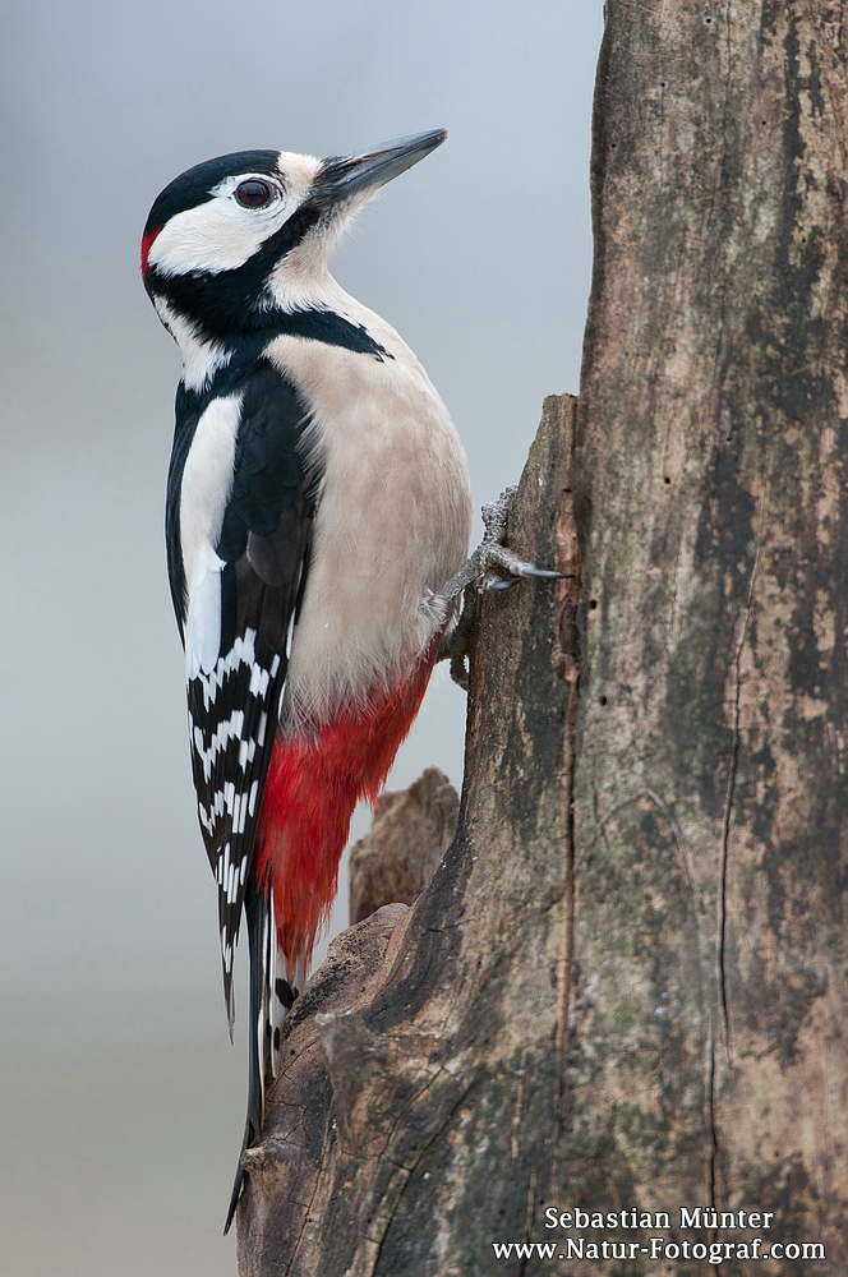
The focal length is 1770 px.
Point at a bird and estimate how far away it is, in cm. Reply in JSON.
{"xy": [294, 543], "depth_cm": 32.5}
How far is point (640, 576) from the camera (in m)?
0.270
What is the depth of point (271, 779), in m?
0.336
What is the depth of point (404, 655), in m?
0.332
